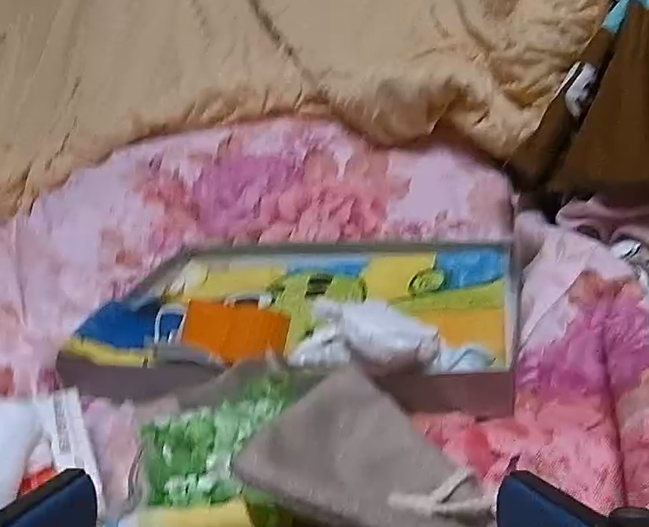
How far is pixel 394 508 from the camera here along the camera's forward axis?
0.254 meters

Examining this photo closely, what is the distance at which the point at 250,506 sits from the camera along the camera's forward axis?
0.258m

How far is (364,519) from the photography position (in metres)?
0.244

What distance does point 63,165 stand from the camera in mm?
862

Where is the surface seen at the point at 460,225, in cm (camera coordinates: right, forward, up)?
(15.7, 71.2, 4.5)

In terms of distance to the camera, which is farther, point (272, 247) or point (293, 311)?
point (272, 247)

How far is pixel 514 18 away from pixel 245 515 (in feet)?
2.341

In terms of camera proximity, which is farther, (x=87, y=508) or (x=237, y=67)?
(x=237, y=67)

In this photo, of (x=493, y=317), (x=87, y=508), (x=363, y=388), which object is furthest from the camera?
(x=493, y=317)

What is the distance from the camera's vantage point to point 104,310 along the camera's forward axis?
0.558 meters

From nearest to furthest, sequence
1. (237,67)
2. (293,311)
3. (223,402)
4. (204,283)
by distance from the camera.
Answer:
(223,402) < (293,311) < (204,283) < (237,67)

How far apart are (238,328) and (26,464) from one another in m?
0.179

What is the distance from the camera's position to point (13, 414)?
36.0 cm

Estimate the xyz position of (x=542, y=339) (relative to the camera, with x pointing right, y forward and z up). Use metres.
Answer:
(0.166, 0.453, -0.055)

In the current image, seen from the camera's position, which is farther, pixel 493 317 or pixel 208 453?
pixel 493 317

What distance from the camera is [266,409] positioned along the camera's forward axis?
367 millimetres

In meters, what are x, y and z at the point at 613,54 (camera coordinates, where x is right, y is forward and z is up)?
(0.319, 0.615, 0.237)

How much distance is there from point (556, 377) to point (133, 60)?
0.785 m

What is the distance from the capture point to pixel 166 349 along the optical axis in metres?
0.456

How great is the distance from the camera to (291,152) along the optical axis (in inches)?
31.15

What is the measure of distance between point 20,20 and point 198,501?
113.9 centimetres

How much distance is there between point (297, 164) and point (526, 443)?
0.515 metres

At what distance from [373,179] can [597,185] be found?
290 millimetres
